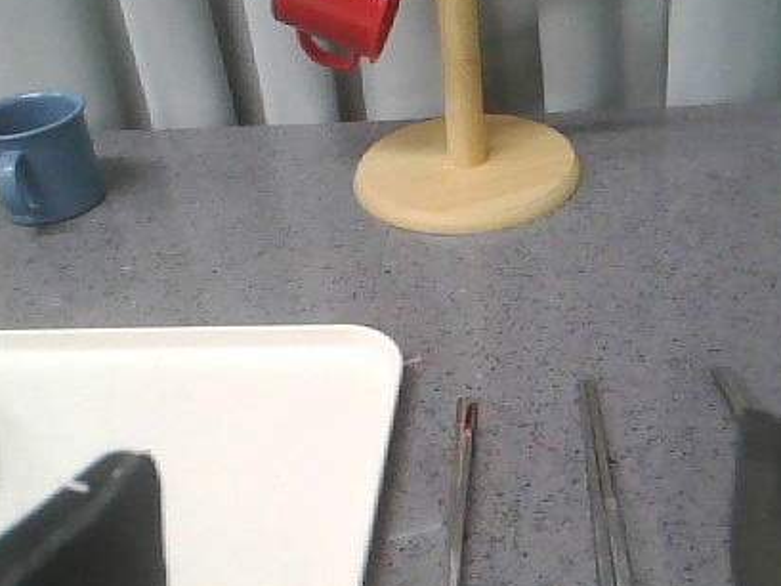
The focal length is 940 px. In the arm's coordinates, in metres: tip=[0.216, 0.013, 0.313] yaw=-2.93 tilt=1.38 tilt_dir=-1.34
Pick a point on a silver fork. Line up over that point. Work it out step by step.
Silver fork: at (457, 564)
Where the gripper would land: below the picture
Gap right in the picture ≈ -0.021 m
Gap up in the picture ≈ 0.163 m
Picture right, in the arm's axes = (cos(yaw), sin(yaw)) = (cos(-2.93), sin(-2.93)) = (-0.978, -0.210)
Picture up, in the arm's axes = (-sin(yaw), cos(yaw)) = (0.210, -0.978)
Move = gap right × picture right + gap up × picture up = -0.021 × (-0.978, -0.210) + 0.163 × (0.210, -0.978) = (0.055, -0.155) m
Goal = tip + move = (0.216, 0.013) + (0.055, -0.155) = (0.271, -0.142) m
Distance to move = √(0.055² + (-0.155)²) = 0.164 m
Lined up before moving (within 0.02 m)? 0.164 ≥ 0.02, so no
